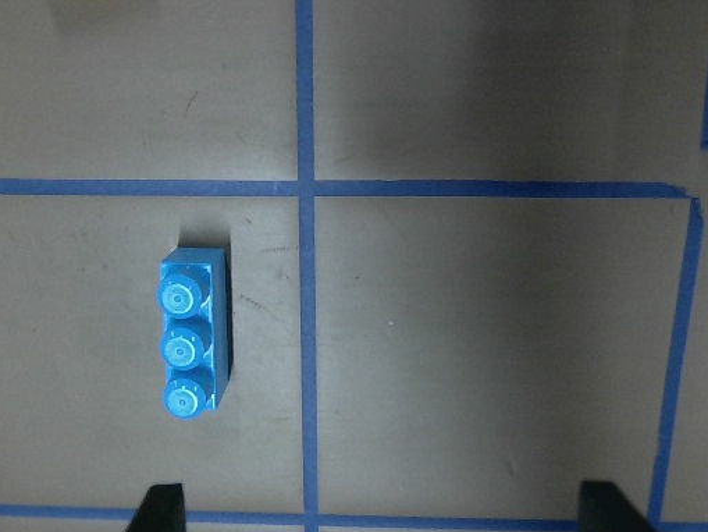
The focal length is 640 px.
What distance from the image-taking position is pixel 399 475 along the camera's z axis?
42.2 centimetres

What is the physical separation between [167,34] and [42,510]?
323mm

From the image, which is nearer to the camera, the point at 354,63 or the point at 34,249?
the point at 354,63

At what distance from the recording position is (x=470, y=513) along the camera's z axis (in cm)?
43.0

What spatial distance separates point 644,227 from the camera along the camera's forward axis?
37.6 centimetres

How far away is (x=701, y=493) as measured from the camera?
1.391ft

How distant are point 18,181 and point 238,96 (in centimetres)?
14.0

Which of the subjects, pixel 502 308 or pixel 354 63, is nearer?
pixel 354 63

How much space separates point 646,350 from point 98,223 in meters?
0.338

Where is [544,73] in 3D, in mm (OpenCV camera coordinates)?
(104, -105, 353)

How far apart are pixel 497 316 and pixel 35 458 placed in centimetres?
31.3

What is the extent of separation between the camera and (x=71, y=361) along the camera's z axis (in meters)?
0.401

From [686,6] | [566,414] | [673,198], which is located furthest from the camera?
[566,414]

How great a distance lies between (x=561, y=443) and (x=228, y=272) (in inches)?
9.29

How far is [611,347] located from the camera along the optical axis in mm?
397

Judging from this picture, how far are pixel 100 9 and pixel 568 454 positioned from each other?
386 millimetres

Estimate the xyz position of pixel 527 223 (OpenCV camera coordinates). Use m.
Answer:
(0.101, -0.025, 0.376)

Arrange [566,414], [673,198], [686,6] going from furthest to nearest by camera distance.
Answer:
[566,414] > [673,198] > [686,6]

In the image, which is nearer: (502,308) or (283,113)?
(283,113)

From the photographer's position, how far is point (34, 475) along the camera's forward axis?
0.424 m

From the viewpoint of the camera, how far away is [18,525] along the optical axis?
17.16 inches

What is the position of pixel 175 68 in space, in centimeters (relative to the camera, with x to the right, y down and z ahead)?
(-9.9, -10.9, 35.3)

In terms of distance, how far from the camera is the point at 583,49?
0.349 metres
